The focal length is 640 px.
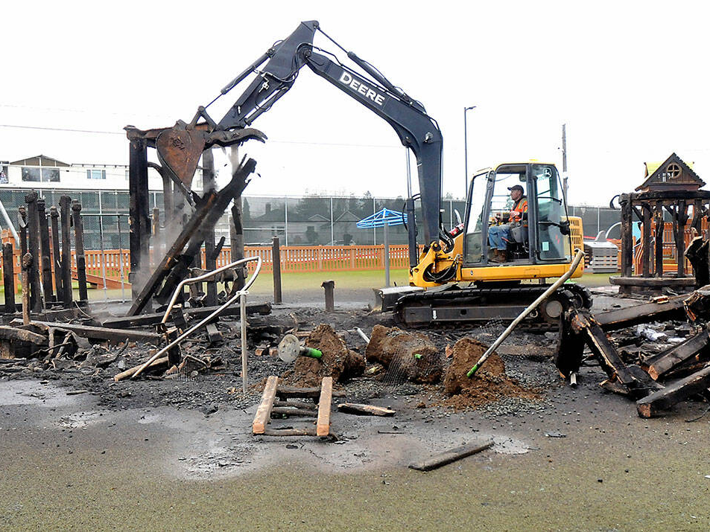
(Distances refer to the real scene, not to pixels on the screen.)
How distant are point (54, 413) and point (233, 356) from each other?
232 cm

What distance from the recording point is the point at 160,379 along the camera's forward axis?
7121mm

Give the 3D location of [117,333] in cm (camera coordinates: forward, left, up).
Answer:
(825, 294, -84)

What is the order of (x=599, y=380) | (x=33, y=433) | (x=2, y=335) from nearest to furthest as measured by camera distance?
(x=33, y=433) → (x=599, y=380) → (x=2, y=335)

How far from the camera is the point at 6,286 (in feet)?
41.9

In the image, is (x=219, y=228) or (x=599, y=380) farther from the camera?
(x=219, y=228)

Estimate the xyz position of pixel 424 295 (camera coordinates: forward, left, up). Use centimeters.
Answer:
(1056, -115, -49)

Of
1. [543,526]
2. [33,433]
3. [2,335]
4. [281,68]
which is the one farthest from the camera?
[281,68]

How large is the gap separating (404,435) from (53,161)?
63.5 m

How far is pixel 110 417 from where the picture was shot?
5.86m

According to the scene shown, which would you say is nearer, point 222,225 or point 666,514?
point 666,514

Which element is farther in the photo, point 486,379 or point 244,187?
point 244,187

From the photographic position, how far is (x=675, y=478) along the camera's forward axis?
3.93 m

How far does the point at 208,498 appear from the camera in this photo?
3924mm

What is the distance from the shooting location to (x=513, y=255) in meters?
10.6

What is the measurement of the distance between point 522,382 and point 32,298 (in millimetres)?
8757

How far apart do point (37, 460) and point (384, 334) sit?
12.0 feet

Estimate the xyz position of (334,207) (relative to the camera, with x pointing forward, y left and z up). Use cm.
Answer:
(2978, 93, 271)

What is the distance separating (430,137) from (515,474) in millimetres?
8145

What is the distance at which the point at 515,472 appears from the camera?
4.14 m

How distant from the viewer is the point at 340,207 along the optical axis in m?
30.0

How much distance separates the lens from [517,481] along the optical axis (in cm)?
399

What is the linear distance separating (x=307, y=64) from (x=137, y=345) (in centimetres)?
525
